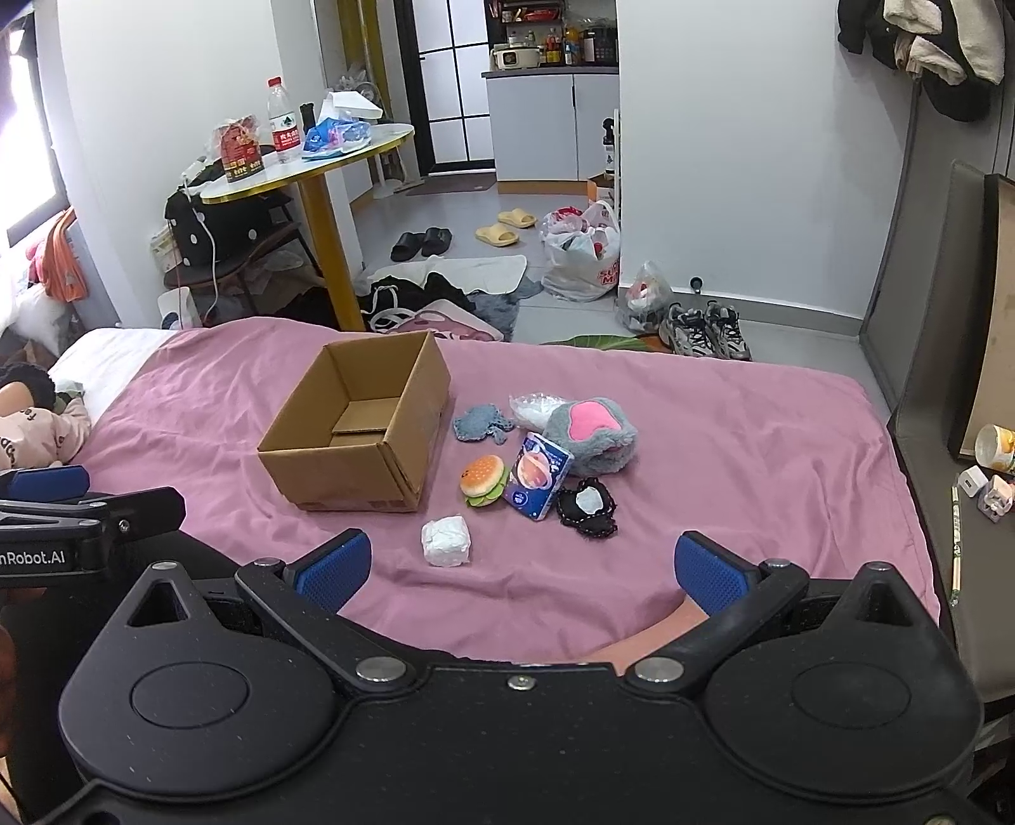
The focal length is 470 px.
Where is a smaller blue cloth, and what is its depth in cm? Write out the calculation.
Pixel: (481, 422)
Opposite edges: (453, 420), (515, 426)
Apparent size = sqrt((515 - 453)**2 + (426 - 420)**2) = 62 px
Real size ~ 7.2 cm
Distance = focal length * real size / apparent size = 470 * 7.2 / 62 = 54.6 cm
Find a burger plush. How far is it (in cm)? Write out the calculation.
Pixel: (484, 480)
Opposite edges: (462, 492), (508, 469)
Apparent size = sqrt((508 - 462)**2 + (492 - 469)**2) = 51 px
Real size ~ 5.0 cm
Distance = focal length * real size / apparent size = 470 * 5.0 / 51 = 46.1 cm
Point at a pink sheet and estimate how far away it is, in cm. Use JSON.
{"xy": [769, 459], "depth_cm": 45.4}
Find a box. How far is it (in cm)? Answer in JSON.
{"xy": [372, 459], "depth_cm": 40.1}
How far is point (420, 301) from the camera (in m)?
1.48
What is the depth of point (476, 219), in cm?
226.4
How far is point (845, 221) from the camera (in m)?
1.12
